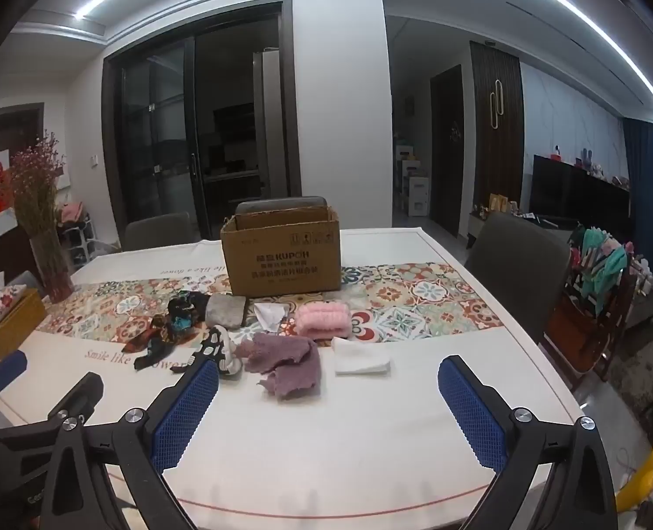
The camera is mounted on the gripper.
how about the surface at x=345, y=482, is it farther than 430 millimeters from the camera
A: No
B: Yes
A
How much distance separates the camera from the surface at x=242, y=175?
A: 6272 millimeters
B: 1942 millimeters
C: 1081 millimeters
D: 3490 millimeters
D
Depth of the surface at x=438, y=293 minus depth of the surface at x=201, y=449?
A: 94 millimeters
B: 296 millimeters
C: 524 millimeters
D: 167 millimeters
B
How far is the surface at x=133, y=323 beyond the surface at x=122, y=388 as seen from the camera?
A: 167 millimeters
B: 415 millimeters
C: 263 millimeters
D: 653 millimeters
A
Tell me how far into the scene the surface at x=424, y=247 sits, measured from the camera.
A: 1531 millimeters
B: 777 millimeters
B
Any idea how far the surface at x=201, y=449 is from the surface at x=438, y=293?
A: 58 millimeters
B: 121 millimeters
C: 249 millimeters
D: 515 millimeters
D
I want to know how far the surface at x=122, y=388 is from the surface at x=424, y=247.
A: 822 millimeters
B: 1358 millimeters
A
